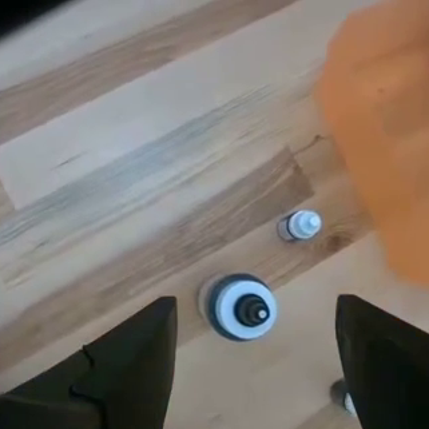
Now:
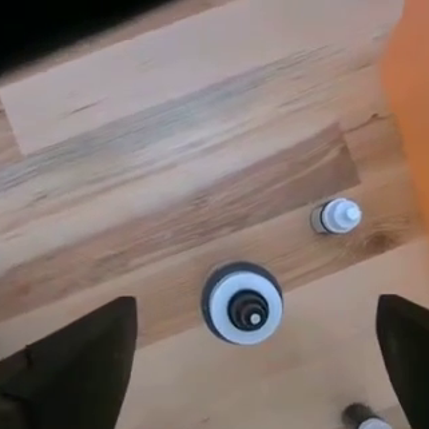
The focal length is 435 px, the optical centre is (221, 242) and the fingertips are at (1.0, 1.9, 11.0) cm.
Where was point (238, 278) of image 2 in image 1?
[239, 286]
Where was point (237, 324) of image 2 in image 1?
[246, 322]
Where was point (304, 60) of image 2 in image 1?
[251, 99]
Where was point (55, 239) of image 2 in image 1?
[60, 279]
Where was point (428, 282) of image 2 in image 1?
[380, 268]
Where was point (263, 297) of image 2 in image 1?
[261, 297]
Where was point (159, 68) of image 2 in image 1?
[130, 119]
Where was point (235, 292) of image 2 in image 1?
[238, 297]
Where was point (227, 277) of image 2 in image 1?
[230, 286]
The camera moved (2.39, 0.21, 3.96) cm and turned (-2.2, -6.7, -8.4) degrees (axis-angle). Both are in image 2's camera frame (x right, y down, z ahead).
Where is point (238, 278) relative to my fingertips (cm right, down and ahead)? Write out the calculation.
Same point in image 1: (239, 286)
Lens distortion: small
Without the rotation = (239, 286) rotated by (2.2, 6.7, 8.4) degrees = (285, 276)
Parallax in x = 285 - 238 = 47 px
Pixels from centre = 285 - 221 = 64 px
Depth = (focal length * move right - pixels from centre * move ahead) / parallax = (435 * 2.39 - 64 * 3.96) / 47 = (1039.65 - 253.44) / 47 = 786.21 / 47 = 16.7 cm
Right of the camera = (x - centre x) * depth / focal length = (238 - 221) * 16.7 / 435 = 0.7 cm
Down from the camera = (y - centre y) * depth / focal length = (278 - 242) * 16.7 / 435 = 1.4 cm
Offset = (right, down, depth) - fingertips = (0.7, 1.4, 16.7) - (1.0, 1.9, 11.0) = (-0.3, -0.5, 5.7) cm
Between the fingers? no
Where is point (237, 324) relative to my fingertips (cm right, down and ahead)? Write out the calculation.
Same point in image 1: (246, 322)
Lens distortion: small
Without the rotation = (246, 322) rotated by (2.2, 6.7, 8.4) degrees = (286, 312)
Parallax in x = 286 - 237 = 49 px
Pixels from centre = 286 - 221 = 65 px
Depth = (focal length * move right - pixels from centre * move ahead) / parallax = (435 * 2.39 - 65 * 3.96) / 49 = (1039.65 - 257.4) / 49 = 782.25 / 49 = 16.0 cm
Right of the camera = (x - centre x) * depth / focal length = (237 - 221) * 16.0 / 435 = 0.6 cm
Down from the camera = (y - centre y) * depth / focal length = (324 - 242) * 16.0 / 435 = 3.0 cm
Offset = (right, down, depth) - fingertips = (0.6, 3.0, 16.0) - (1.0, 1.9, 11.0) = (-0.4, 1.1, 5.0) cm
Between the fingers? no
